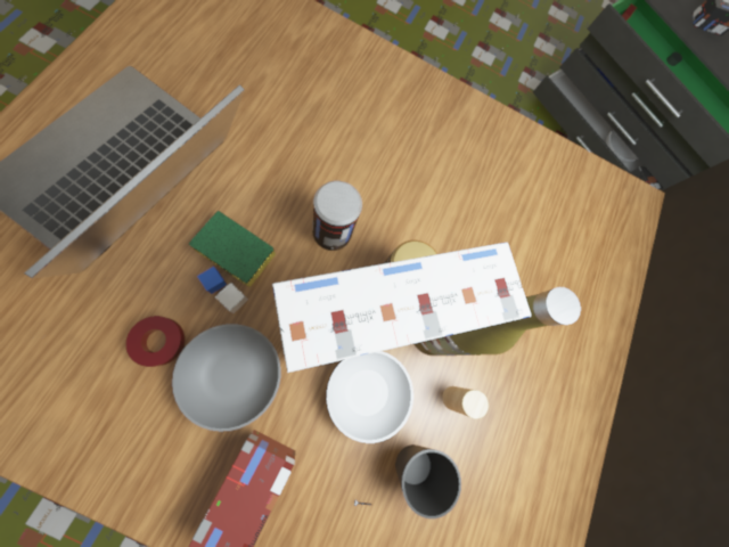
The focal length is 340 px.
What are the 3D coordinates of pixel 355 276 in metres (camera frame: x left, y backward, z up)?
(0.006, -0.241, -0.002)

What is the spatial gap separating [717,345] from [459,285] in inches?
19.70

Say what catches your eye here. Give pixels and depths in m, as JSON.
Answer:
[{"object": "sponge", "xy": [232, 247], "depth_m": 0.512}, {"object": "bowl", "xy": [370, 397], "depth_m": 0.521}, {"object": "box", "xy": [246, 495], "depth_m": 0.407}]

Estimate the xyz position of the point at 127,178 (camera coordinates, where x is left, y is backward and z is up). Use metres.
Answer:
(0.369, -0.531, 0.148)

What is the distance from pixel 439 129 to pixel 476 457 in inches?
22.96

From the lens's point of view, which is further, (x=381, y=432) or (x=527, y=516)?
(x=527, y=516)

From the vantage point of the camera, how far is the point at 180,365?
0.462 meters

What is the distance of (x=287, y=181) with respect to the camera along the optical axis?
0.587m

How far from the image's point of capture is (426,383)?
54.4cm

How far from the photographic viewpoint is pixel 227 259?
50.7 centimetres

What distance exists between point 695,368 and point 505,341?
1.231ft

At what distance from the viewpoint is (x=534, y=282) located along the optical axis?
62.0cm

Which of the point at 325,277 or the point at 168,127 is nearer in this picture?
the point at 325,277

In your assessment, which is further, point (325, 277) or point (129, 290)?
point (129, 290)

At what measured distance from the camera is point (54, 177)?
514 millimetres

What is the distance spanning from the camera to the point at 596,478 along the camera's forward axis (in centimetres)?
55.2

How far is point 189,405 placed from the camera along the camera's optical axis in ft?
1.504

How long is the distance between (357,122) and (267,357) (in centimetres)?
44.7
